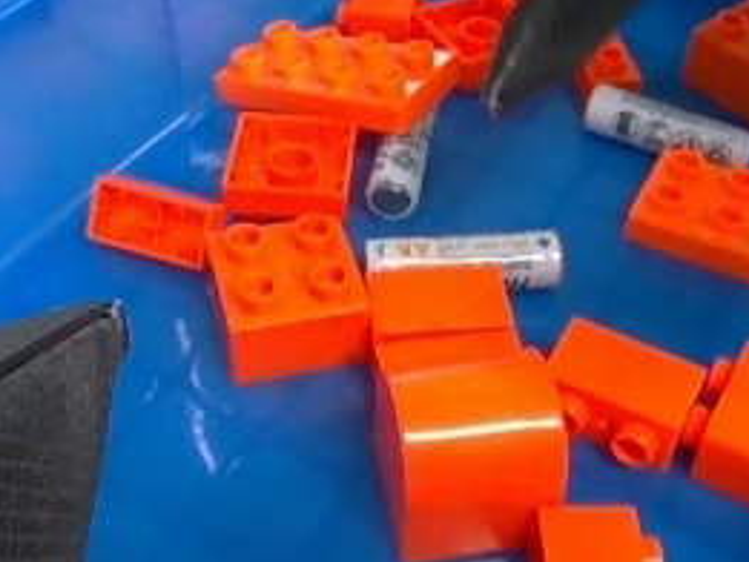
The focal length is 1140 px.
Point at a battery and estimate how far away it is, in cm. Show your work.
Location: (529, 256)
Opposite edges: (365, 259), (563, 259)
Apparent size = 563 − 365 = 198 px
Physical size ≈ 4.6 cm
Depth = focal length × physical size ÷ apparent size = 1140 × 4.6 ÷ 198 = 26.5 cm
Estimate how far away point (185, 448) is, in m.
0.23
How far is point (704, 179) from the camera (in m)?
0.28
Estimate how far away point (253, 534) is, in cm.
22.1
